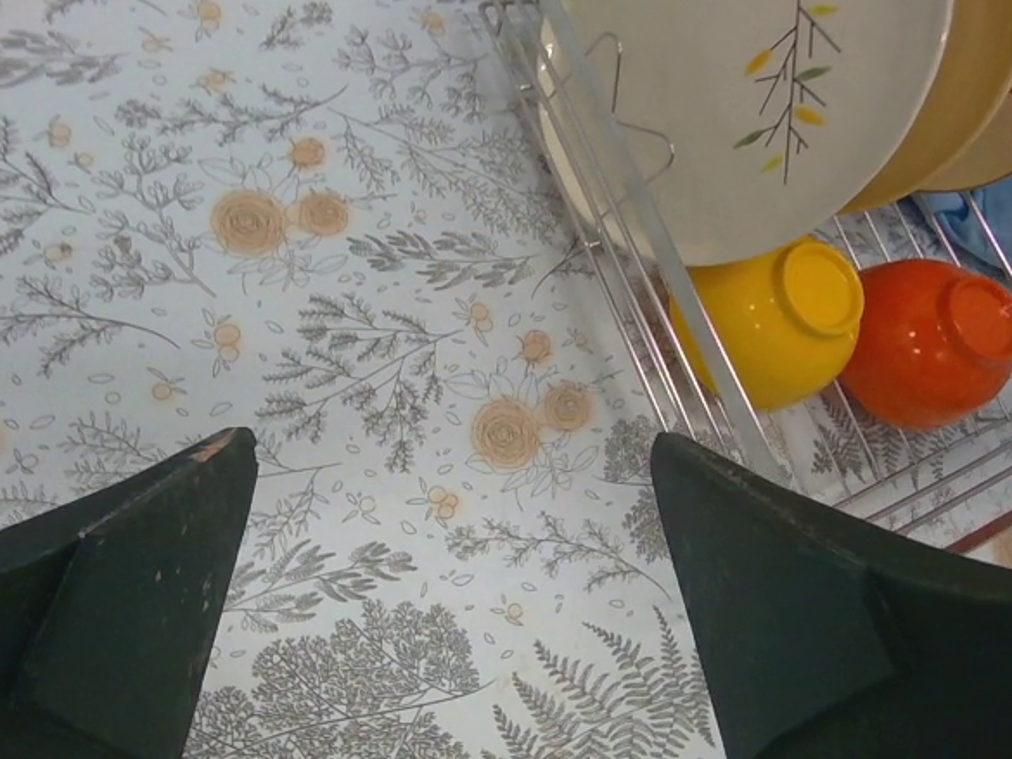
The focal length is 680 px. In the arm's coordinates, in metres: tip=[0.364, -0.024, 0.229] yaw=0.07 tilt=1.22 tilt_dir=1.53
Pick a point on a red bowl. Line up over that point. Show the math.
Red bowl: at (940, 341)
Spot straight below the gripper: (339, 528)
Offset right in the image ≈ 0.319 m
Offset up in the image ≈ 0.103 m
Image right, in the arm's axes = (cos(yaw), sin(yaw)) = (cos(0.07), sin(0.07)) = (0.998, 0.070)
Image up, in the arm's axes = (-sin(yaw), cos(yaw)) = (-0.070, 0.998)
Move = offset right × image right + offset up × image up = 0.319 × (0.998, 0.070) + 0.103 × (-0.070, 0.998) = (0.311, 0.125) m
Goal = tip + move = (0.364, -0.024) + (0.311, 0.125) = (0.675, 0.101) m
Distance to move = √(0.311² + 0.125²) = 0.335 m
Already lined up (within 0.02 m)? 0.335 ≥ 0.02, so no
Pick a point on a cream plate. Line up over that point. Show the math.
Cream plate: at (781, 59)
Spot straight below the gripper: (339, 528)
Offset right in the image ≈ 0.174 m
Offset up in the image ≈ 0.203 m
Image right, in the arm's axes = (cos(yaw), sin(yaw)) = (cos(0.07), sin(0.07)) = (0.998, 0.070)
Image up, in the arm's axes = (-sin(yaw), cos(yaw)) = (-0.070, 0.998)
Move = offset right × image right + offset up × image up = 0.174 × (0.998, 0.070) + 0.203 × (-0.070, 0.998) = (0.159, 0.215) m
Goal = tip + move = (0.364, -0.024) + (0.159, 0.215) = (0.523, 0.191) m
Distance to move = √(0.159² + 0.215²) = 0.267 m
Already lined up (within 0.02 m)? 0.267 ≥ 0.02, so no
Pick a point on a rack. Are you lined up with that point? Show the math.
Rack: at (943, 486)
Spot straight below the gripper: (339, 528)
Offset right in the image ≈ 0.399 m
Offset up in the image ≈ 0.036 m
Image right, in the arm's axes = (cos(yaw), sin(yaw)) = (cos(0.07), sin(0.07)) = (0.998, 0.070)
Image up, in the arm's axes = (-sin(yaw), cos(yaw)) = (-0.070, 0.998)
Move = offset right × image right + offset up × image up = 0.399 × (0.998, 0.070) + 0.036 × (-0.070, 0.998) = (0.396, 0.064) m
Goal = tip + move = (0.364, -0.024) + (0.396, 0.064) = (0.760, 0.040) m
Distance to move = √(0.396² + 0.064²) = 0.401 m
Lined up (within 0.02 m)? 0.401 ≥ 0.02, so no
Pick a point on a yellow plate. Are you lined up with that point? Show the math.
Yellow plate: at (985, 47)
Spot straight below the gripper: (339, 528)
Offset right in the image ≈ 0.261 m
Offset up in the image ≈ 0.206 m
Image right, in the arm's axes = (cos(yaw), sin(yaw)) = (cos(0.07), sin(0.07)) = (0.998, 0.070)
Image up, in the arm's axes = (-sin(yaw), cos(yaw)) = (-0.070, 0.998)
Move = offset right × image right + offset up × image up = 0.261 × (0.998, 0.070) + 0.206 × (-0.070, 0.998) = (0.246, 0.224) m
Goal = tip + move = (0.364, -0.024) + (0.246, 0.224) = (0.610, 0.200) m
Distance to move = √(0.246² + 0.224²) = 0.333 m
Lined up (within 0.02 m)? 0.333 ≥ 0.02, so no
